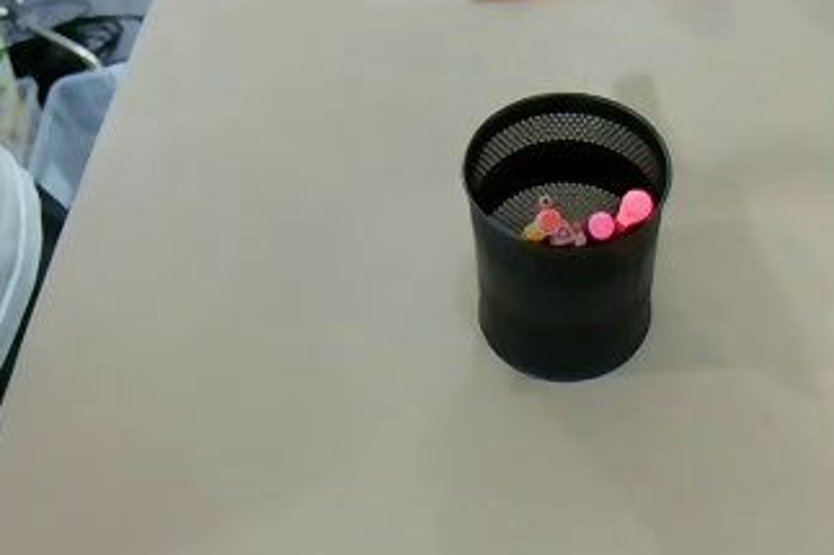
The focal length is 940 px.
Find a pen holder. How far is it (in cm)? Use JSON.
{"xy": [561, 311], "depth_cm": 37.1}
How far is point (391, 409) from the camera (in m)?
0.43
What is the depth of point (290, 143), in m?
0.53
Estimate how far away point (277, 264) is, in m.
0.48
